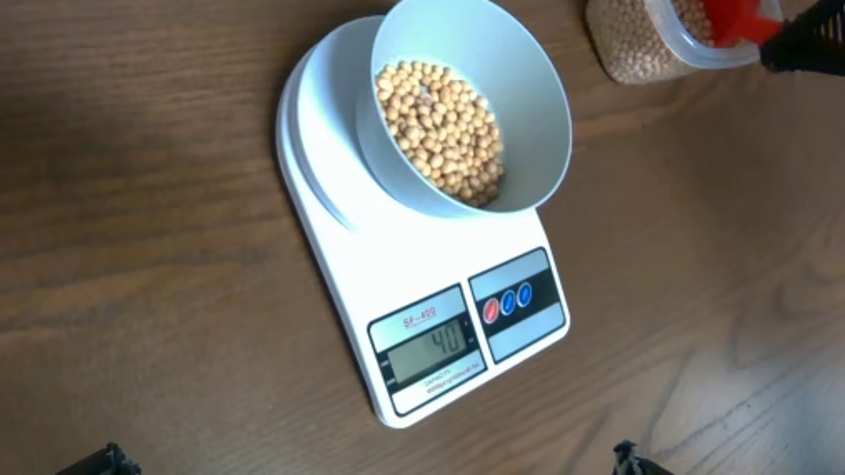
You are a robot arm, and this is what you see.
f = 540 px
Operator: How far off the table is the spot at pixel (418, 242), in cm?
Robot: 2.6
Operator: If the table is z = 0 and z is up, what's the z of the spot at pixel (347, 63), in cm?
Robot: 4.2
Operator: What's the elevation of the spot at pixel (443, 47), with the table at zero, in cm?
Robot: 5.5
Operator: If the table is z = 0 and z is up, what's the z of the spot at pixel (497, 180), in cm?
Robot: 4.5
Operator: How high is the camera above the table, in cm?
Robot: 28.5
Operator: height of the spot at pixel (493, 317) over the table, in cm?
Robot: 1.9
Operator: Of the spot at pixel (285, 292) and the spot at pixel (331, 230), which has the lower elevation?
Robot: spot at pixel (285, 292)
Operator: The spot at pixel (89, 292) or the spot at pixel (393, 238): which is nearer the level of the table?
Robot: spot at pixel (89, 292)
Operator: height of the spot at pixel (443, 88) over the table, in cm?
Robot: 4.7
